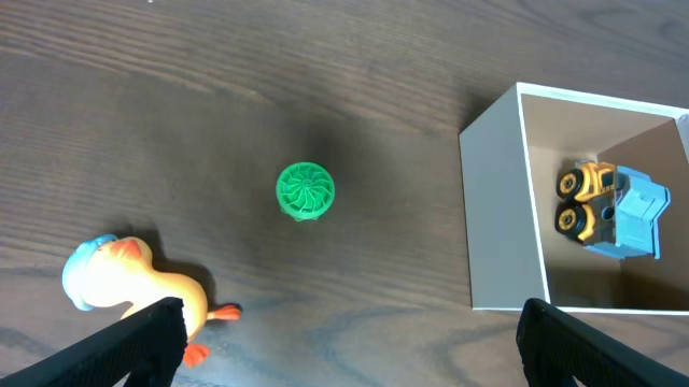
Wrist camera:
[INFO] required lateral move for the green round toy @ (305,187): Left
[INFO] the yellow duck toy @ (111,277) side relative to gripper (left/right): Left
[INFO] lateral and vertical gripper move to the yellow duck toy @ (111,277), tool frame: 0.165 meters to the left / 0.087 meters down
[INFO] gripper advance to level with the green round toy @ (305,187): 0.205 meters
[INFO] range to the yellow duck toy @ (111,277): 0.242 meters
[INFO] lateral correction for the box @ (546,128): 0.202 meters to the right
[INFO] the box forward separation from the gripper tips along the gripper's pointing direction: 0.277 meters
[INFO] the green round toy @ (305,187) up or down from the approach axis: Down
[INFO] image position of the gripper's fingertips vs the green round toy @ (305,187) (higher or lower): Lower
